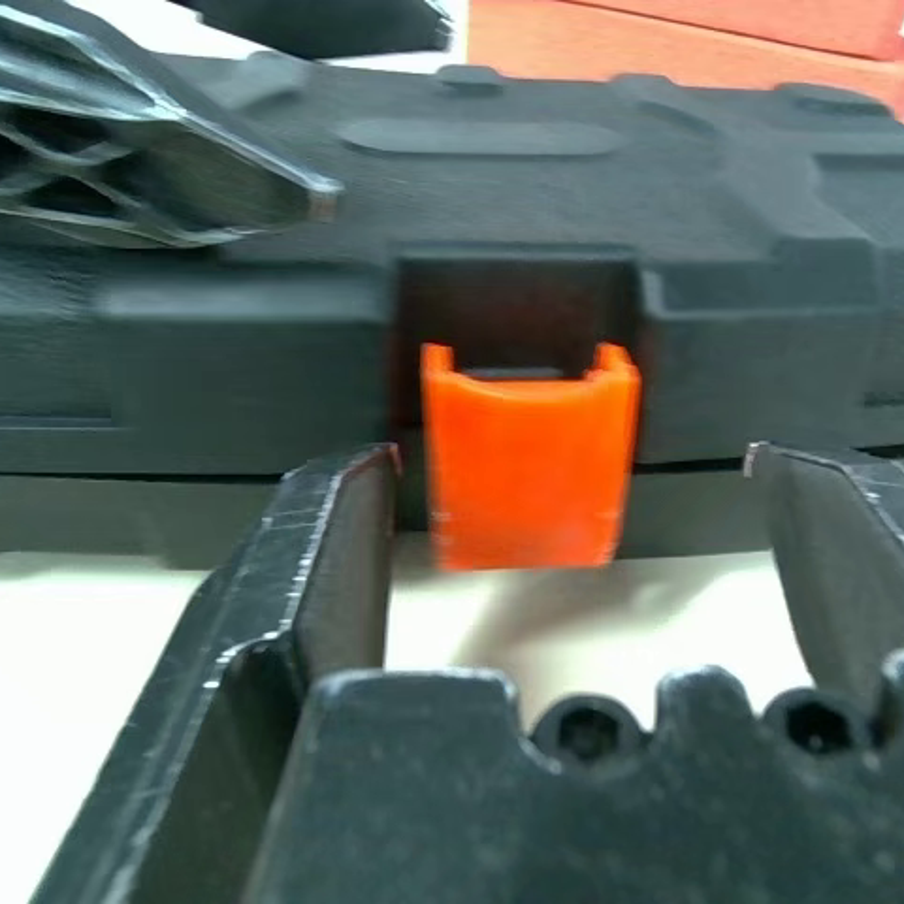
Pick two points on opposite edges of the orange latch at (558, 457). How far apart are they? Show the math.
Actual size ≈ 3.0 cm
Edge pixels: (428, 457), (631, 457)
Apparent size = 631 − 428 = 203 px
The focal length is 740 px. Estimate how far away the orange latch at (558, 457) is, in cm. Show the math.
Distance from the camera = focal length × actual size / apparent size = 740 × 3.0 / 203 = 10.9 cm
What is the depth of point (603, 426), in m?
0.105
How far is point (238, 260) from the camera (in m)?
0.103
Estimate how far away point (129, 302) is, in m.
0.098
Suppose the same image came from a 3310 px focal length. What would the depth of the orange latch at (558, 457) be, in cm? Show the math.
Distance from the camera = focal length × actual size / apparent size = 3310 × 3.0 / 203 = 48.9 cm
